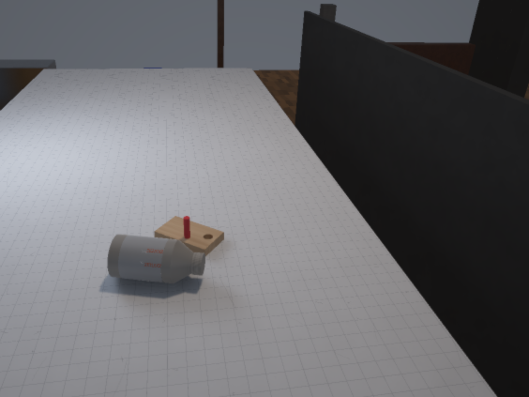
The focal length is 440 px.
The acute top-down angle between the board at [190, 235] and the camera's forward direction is 65 degrees.
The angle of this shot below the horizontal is 29 degrees.
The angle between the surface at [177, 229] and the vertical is 90 degrees.
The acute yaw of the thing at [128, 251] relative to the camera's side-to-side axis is 5 degrees.
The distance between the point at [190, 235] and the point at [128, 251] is 127mm.
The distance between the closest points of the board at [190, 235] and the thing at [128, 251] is 35mm.
